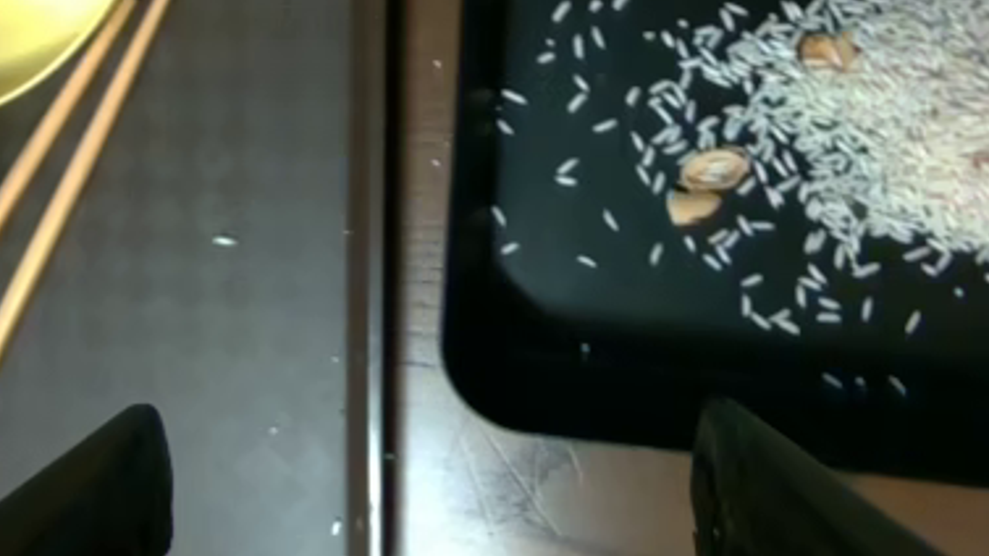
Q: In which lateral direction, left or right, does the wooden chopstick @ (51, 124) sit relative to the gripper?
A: left
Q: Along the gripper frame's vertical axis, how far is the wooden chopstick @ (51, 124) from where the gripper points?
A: down: 3.8 cm
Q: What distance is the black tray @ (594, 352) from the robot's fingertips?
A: 18.5 cm
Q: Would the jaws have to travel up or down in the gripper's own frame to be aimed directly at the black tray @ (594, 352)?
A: down
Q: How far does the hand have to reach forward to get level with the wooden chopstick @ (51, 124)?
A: 19.8 cm
